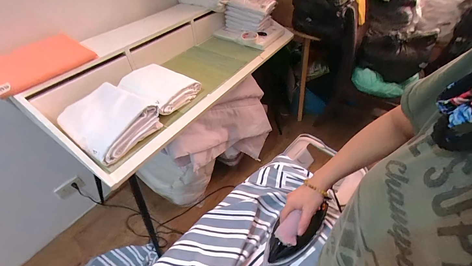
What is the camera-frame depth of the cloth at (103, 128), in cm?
74.3
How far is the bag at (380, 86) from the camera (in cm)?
133.7
